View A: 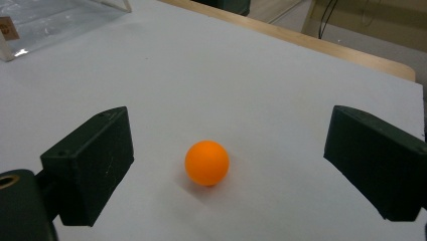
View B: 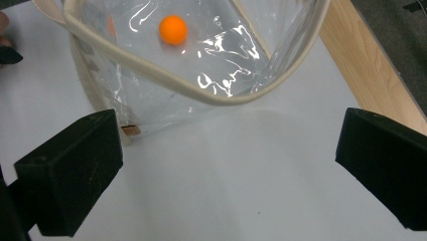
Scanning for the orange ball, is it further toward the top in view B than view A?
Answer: yes
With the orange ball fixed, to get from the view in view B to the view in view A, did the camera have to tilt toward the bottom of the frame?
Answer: no
